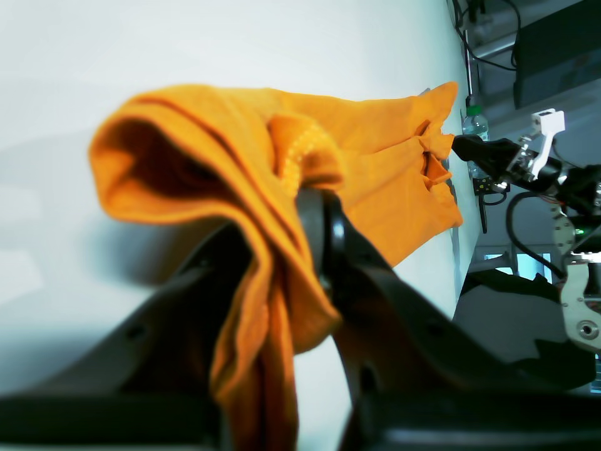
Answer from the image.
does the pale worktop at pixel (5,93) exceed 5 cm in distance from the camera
Yep
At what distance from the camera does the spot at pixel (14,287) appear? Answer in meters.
Approx. 0.104 m
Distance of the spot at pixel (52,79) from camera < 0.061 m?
Nope
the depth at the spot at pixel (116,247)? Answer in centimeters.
Approx. 13.1 cm
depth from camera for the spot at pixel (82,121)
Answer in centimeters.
Approx. 12.3 cm
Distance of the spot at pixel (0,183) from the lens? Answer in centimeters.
Approx. 10.3 cm
